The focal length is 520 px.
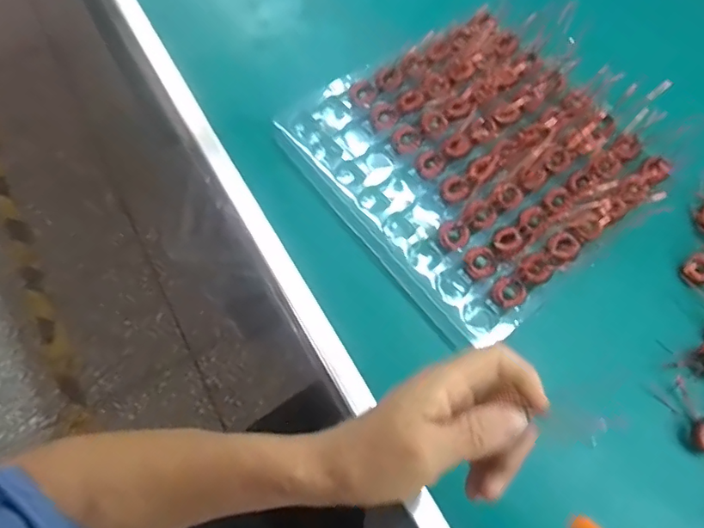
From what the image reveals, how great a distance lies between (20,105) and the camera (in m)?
1.364

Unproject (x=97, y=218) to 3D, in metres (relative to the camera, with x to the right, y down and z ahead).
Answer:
(-0.583, -0.107, 1.250)

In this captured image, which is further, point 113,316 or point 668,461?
point 113,316

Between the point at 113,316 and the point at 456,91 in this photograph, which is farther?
the point at 113,316

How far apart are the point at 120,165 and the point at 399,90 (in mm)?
996

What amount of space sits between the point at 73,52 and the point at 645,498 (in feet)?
5.647

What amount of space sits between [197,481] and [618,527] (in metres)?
0.307

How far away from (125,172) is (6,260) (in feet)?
1.028

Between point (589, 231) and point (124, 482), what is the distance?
0.393 meters

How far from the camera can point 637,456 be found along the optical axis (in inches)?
15.46

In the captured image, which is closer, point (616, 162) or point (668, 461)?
point (668, 461)

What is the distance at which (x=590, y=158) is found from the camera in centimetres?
47.3

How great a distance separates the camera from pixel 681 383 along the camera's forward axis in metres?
0.397

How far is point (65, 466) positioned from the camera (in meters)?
0.335

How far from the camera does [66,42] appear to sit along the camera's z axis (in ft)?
4.991

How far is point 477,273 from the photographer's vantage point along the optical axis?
42.4 centimetres

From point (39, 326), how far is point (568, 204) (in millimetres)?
1101

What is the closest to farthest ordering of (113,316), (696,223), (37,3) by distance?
(696,223), (113,316), (37,3)

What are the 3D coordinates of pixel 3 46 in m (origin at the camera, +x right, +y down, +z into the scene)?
(-0.937, -0.594, 1.474)

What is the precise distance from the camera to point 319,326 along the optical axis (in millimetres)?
420

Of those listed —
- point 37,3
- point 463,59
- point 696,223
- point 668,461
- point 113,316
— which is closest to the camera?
point 668,461

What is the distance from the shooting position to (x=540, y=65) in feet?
1.655

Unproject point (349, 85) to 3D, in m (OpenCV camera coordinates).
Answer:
(-0.001, -0.176, 0.506)
